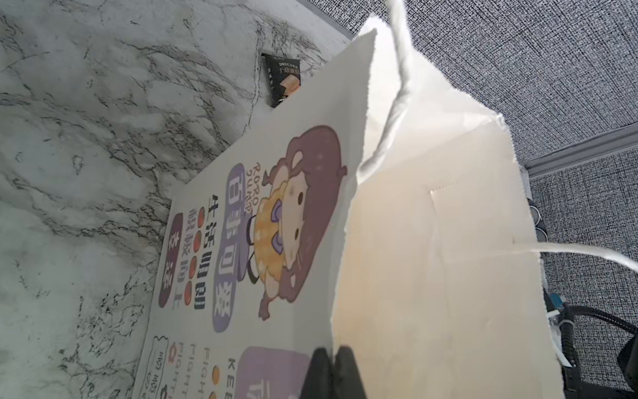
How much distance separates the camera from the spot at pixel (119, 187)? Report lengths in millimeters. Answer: That's 312 millimeters.
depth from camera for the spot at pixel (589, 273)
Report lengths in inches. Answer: Approximately 31 inches.
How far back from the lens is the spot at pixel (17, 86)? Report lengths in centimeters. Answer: About 28 centimeters.
